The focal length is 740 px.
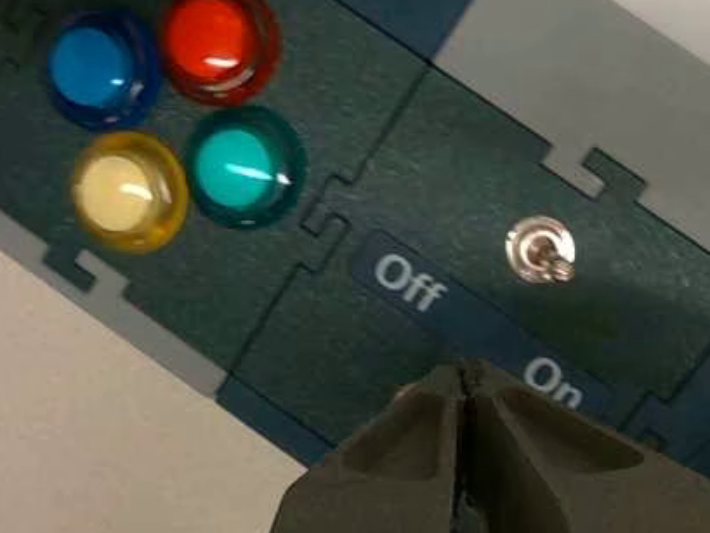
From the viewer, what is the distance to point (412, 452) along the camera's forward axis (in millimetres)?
95

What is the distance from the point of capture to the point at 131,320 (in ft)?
0.708

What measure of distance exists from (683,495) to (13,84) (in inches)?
8.02

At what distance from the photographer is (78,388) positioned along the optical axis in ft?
1.055

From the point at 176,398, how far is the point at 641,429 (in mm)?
194

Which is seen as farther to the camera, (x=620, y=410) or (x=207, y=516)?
(x=207, y=516)

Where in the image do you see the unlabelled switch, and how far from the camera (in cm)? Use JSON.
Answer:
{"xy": [540, 249], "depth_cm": 18.8}

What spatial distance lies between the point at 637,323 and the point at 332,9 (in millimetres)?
114

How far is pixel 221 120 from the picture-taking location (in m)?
0.197

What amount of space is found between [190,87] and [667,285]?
0.135 m

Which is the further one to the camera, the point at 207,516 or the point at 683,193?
the point at 207,516

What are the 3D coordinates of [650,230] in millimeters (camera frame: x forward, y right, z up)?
(183, 75, 9)

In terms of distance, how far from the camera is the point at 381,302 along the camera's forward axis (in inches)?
7.86

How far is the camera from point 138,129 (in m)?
0.208

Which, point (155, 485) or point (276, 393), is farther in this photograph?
point (155, 485)

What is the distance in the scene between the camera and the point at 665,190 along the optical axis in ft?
0.593

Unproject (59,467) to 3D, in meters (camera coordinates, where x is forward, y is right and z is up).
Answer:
(0.329, -0.125, -0.086)

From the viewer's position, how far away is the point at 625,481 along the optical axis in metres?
0.083
